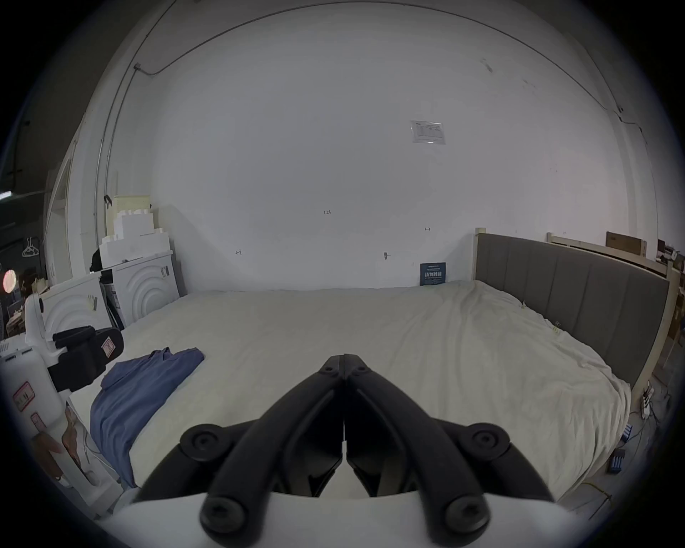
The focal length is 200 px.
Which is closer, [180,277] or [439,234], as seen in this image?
[439,234]

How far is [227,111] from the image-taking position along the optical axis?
1.02 m

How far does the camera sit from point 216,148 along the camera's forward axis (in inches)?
43.50

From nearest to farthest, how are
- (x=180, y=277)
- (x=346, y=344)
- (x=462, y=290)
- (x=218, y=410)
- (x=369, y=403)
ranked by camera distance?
(x=369, y=403), (x=218, y=410), (x=346, y=344), (x=462, y=290), (x=180, y=277)

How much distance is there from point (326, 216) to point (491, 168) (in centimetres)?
118.7

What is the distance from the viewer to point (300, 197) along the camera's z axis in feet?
3.83

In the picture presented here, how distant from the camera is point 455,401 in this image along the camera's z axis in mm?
339

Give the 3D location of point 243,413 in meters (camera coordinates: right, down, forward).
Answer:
(-0.220, 0.311, 0.348)

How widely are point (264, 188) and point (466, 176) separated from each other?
130.9 centimetres

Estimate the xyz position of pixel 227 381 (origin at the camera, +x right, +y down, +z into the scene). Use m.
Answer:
(-0.311, 0.290, 0.441)

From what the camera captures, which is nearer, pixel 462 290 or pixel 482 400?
pixel 482 400

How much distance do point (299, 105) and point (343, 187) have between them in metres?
0.67

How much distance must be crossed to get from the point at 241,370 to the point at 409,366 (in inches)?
18.41

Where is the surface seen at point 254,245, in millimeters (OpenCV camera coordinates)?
(-582, -194, 1259)

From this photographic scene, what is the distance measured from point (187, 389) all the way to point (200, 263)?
1219 mm

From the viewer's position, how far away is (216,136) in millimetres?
1080

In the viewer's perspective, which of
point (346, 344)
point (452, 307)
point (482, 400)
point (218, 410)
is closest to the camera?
point (482, 400)

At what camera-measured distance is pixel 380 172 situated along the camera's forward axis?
3.614 ft

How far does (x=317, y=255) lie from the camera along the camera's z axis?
1.25 m

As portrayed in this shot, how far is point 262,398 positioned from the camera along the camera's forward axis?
39.8 centimetres

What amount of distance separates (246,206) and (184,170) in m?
0.72

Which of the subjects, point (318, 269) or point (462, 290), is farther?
point (318, 269)

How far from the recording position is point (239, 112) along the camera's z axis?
1027 mm
